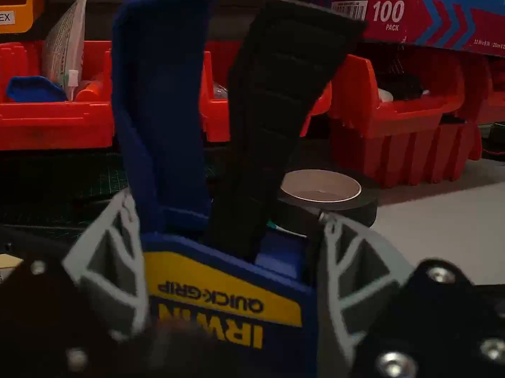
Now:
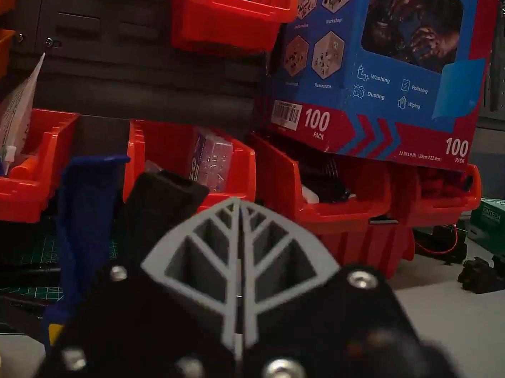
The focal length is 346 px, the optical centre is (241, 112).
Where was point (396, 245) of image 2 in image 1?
[462, 146]
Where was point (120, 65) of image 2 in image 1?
out of view
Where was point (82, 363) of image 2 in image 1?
on the gripper
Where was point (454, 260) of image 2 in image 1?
out of view
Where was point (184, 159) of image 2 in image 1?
hidden
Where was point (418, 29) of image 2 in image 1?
out of view
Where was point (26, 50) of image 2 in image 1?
out of view
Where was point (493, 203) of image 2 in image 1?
out of view
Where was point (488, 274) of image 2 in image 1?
out of view
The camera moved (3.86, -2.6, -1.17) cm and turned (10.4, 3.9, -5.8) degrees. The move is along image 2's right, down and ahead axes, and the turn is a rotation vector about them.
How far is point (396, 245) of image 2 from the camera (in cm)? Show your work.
In image 1: (462, 146)
Lens distortion: too large to triangulate
Estimated depth ≈ 39.6 cm
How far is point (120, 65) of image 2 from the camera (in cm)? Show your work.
In image 1: out of view, so can't triangulate
Estimated depth ≈ 42.2 cm
